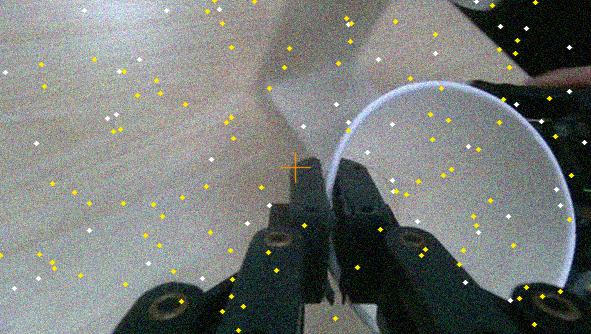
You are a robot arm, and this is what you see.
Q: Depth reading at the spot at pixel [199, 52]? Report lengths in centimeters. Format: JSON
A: {"estimate_cm": 25.3}
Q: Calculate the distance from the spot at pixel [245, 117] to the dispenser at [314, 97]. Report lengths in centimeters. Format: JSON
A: {"estimate_cm": 5.6}
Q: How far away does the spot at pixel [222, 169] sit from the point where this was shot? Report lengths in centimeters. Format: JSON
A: {"estimate_cm": 21.0}
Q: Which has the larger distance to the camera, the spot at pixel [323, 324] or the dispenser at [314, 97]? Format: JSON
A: {"estimate": "dispenser at [314, 97]"}
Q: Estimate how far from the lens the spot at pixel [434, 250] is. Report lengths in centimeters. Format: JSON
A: {"estimate_cm": 6.7}
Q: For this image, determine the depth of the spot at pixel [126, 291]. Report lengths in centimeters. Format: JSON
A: {"estimate_cm": 15.9}
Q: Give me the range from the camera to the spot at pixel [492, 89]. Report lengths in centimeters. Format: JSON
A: {"estimate_cm": 19.3}
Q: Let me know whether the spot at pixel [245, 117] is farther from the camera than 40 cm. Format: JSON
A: {"estimate": false}
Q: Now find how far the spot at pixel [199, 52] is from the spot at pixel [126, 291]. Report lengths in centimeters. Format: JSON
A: {"estimate_cm": 17.5}
